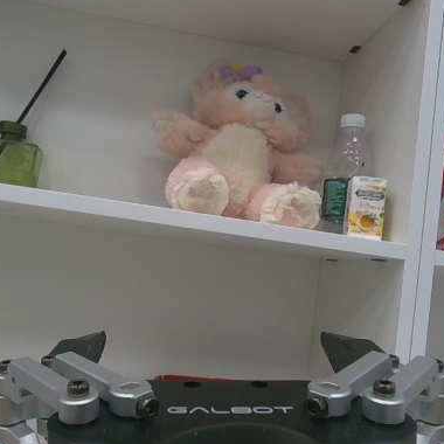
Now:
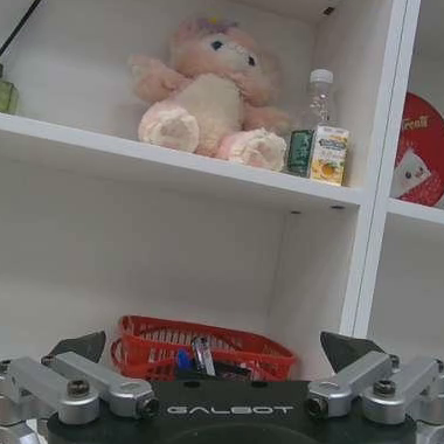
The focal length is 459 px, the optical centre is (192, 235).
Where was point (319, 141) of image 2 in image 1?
[356, 192]
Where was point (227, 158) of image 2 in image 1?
[258, 215]
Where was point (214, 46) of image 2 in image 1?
[238, 95]
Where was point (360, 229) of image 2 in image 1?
[406, 285]
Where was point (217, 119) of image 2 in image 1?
[246, 172]
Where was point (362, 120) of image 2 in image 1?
[401, 167]
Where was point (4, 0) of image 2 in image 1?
[26, 62]
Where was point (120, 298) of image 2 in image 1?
[153, 356]
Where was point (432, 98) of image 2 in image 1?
out of view
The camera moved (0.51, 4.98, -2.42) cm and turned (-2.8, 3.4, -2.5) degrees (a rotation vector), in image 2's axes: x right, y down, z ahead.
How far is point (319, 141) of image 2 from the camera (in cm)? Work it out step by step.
In image 1: (356, 192)
Lens distortion: small
Corrected for the turn = (356, 192) rotated by (2.8, -3.4, 2.5) degrees = (329, 177)
Shift in y = 177 - 141 = 36 px
Pixels from centre = 177 - 235 = -58 px
Depth = (focal length * move down - pixels from centre * move ahead) / shift = (459 * 4.98 - (-58) * (-2.42)) / 36 = (2285.82 - 140.36) / 36 = 2145.46 / 36 = 59.6 cm
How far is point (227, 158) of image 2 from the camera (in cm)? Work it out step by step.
In image 1: (258, 215)
Lens distortion: small
Corrected for the turn = (258, 215) rotated by (2.8, -3.4, 2.5) degrees = (232, 195)
Shift in y = 195 - 158 = 37 px
Pixels from centre = 195 - 235 = -40 px
Depth = (focal length * move down - pixels from centre * move ahead) / shift = (459 * 4.98 - (-40) * (-2.42)) / 37 = (2285.82 - 96.8) / 37 = 2189.02 / 37 = 59.2 cm
